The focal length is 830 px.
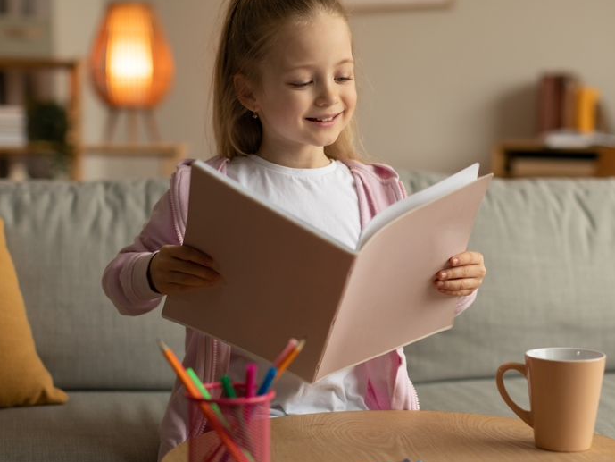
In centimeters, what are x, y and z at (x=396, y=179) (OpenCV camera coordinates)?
(13, -8, 124)

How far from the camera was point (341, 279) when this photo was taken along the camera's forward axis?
0.81 meters

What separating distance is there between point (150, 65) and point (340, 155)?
8.88ft

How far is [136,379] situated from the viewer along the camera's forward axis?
1.56 metres

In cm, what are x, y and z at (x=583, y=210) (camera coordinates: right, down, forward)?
(58, -4, 173)

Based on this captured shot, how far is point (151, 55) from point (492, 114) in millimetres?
1650

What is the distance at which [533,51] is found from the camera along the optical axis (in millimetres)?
3930

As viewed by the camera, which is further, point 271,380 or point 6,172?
point 6,172

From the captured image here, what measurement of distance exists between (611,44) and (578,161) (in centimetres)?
68

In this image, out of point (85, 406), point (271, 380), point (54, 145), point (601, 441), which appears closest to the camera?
point (271, 380)

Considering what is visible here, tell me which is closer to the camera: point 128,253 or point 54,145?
point 128,253

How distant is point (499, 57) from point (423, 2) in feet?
1.55

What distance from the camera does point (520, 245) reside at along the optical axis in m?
1.66

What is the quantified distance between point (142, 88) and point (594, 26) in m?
2.12

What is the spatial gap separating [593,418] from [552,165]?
9.30ft

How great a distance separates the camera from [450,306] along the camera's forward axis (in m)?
1.01

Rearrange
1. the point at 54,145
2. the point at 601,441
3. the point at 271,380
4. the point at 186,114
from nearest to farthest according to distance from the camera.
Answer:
the point at 271,380, the point at 601,441, the point at 54,145, the point at 186,114

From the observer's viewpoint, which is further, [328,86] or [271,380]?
[328,86]

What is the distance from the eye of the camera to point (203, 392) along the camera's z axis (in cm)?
72

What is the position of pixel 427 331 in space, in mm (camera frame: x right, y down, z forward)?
(147, 124, 1016)

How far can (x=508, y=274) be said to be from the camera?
1632 mm

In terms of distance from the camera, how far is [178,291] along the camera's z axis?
94 centimetres

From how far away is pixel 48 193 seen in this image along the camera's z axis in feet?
5.55
